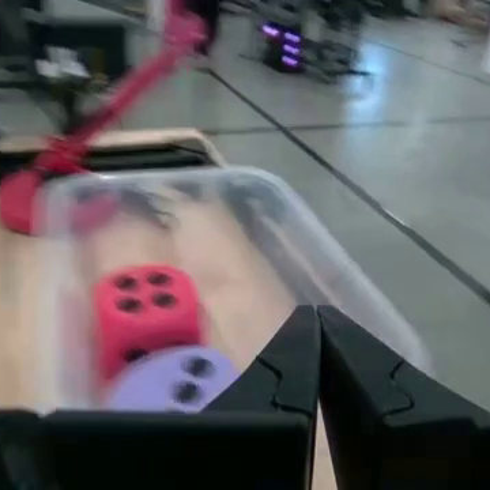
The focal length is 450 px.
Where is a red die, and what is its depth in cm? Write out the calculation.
Position in the image: (147, 306)
Endpoints: (99, 331), (195, 292)
Size in the image = √((195 − 99)² + (331 − 292)²) = 104 px
Actual size ≈ 7.6 cm
Distance from the camera = focal length × actual size ÷ size in the image = 450 × 7.6 ÷ 104 = 32.9 cm
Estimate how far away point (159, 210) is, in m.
0.603
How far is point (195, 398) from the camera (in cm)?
27.1
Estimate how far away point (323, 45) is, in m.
4.763
